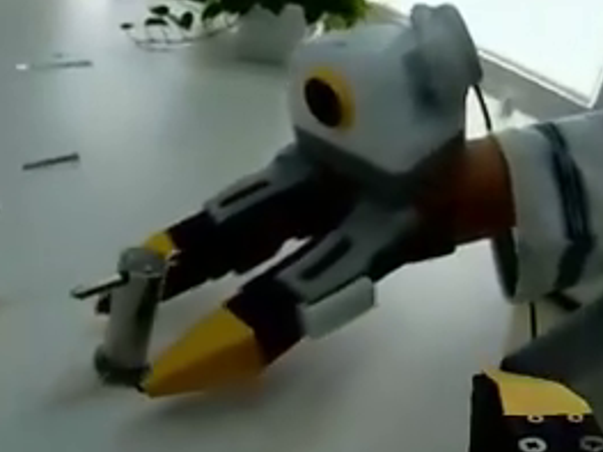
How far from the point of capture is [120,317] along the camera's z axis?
0.621 feet

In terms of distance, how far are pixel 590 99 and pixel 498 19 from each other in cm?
62.4

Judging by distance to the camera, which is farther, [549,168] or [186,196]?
[186,196]

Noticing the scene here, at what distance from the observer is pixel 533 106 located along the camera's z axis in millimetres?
2212

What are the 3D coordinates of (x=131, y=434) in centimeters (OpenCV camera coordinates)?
(-6.7, 9.0, 18.4)

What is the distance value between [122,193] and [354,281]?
213 millimetres

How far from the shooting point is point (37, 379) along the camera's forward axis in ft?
0.604

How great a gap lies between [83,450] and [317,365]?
135 millimetres

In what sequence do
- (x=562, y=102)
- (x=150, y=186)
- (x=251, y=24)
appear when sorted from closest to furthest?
(x=150, y=186) → (x=251, y=24) → (x=562, y=102)

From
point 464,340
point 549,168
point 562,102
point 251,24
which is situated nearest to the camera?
point 549,168

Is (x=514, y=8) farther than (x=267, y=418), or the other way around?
(x=514, y=8)

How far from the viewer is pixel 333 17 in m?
0.978

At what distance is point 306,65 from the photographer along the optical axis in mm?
204

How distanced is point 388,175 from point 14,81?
0.447m

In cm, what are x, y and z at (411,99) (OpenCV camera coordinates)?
(4.6, -4.9, 19.1)

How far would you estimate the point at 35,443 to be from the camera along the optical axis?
0.159 meters

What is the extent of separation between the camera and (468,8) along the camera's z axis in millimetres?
2267

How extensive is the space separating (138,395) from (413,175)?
0.154 meters

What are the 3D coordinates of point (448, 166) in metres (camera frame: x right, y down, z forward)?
(0.070, -0.026, 0.220)

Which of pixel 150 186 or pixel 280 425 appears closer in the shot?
pixel 280 425

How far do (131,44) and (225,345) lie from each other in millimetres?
688

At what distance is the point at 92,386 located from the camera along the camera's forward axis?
0.640ft

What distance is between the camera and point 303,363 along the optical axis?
0.857ft
